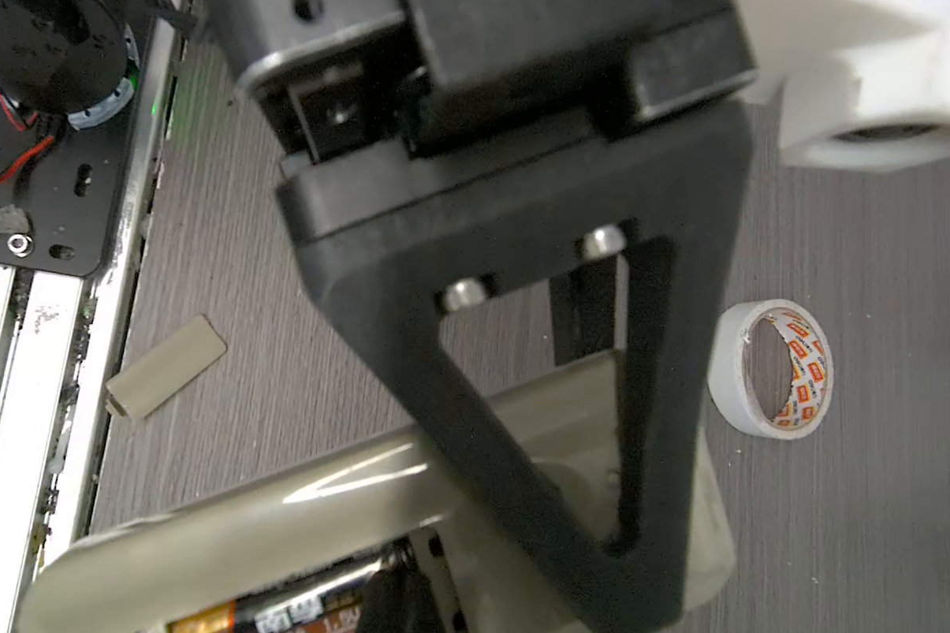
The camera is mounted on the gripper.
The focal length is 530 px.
The distance from the camera to the remote control located at column 251, row 526 comes out to 95 mm.
The distance from the camera to the batteries located at column 283, row 619 comes out to 94 mm.
The up/down offset of the remote control located at column 251, row 526 from the tool axis, in the gripper frame, is 10 mm up.
Aiming the tool tip at the batteries located at column 283, row 619 without moving forward requires 19 mm to the left and 3 mm down.
To reach the remote control located at column 251, row 526, the hand has to go left.
